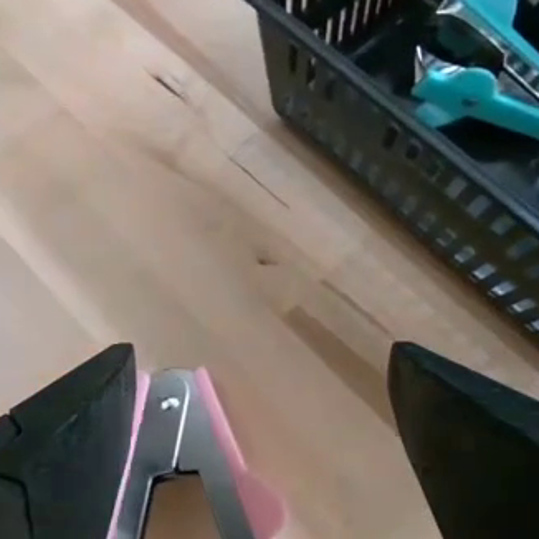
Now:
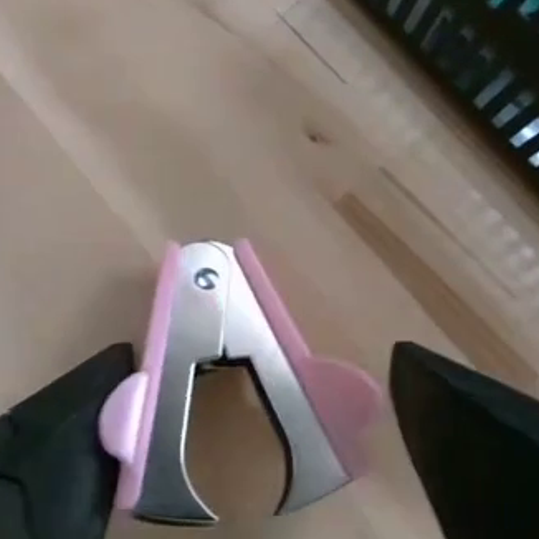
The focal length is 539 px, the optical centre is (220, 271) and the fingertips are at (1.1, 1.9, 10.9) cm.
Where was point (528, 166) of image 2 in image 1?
[454, 262]
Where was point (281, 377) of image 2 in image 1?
[222, 487]
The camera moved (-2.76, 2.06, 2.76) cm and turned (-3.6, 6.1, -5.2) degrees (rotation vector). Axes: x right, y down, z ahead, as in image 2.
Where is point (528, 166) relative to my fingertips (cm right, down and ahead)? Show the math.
Match in image 1: (454, 262)
Lens distortion: small
With the camera's turn undone = (454, 262) rotated by (3.6, -6.1, 5.2) degrees = (390, 247)
Parallax in x = 390 - 528 = -138 px
Pixels from centre = 390 - 220 = 170 px
Depth = (focal length * move right - pixels from centre * move ahead) / parallax = (539 * (-2.76) - 170 * 2.76) / (-138) = (-1487.64 - 469.2) / (-138) = -1956.84 / (-138) = 14.2 cm
Right of the camera = (x - centre x) * depth / focal length = (528 - 220) * 14.2 / 539 = 8.1 cm
Down from the camera = (y - centre y) * depth / focal length = (166 - 271) * 14.2 / 539 = -2.8 cm
From the fingertips = (right, down, depth) - fingertips = (8.1, -2.8, 14.2) - (1.1, 1.9, 10.9) = (7.0, -4.7, 3.3) cm
Between the fingers? no
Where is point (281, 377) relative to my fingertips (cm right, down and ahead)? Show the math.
Match in image 1: (222, 487)
Lens distortion: small
With the camera's turn undone = (222, 487) rotated by (3.6, -6.1, 5.2) degrees = (147, 447)
Parallax in x = 147 - 281 = -134 px
Pixels from centre = 147 - 220 = -73 px
Depth = (focal length * move right - pixels from centre * move ahead) / parallax = (539 * (-2.76) - (-73) * 2.76) / (-134) = (-1487.64 - (-201.48)) / (-134) = -1286.16 / (-134) = 9.6 cm
Right of the camera = (x - centre x) * depth / focal length = (281 - 220) * 9.6 / 539 = 1.1 cm
Down from the camera = (y - centre y) * depth / focal length = (377 - 271) * 9.6 / 539 = 1.9 cm
From the fingertips = (right, down, depth) - fingertips = (1.1, 1.9, 9.6) - (1.1, 1.9, 10.9) = (0.0, 0.0, -1.3) cm
Between the fingers? yes
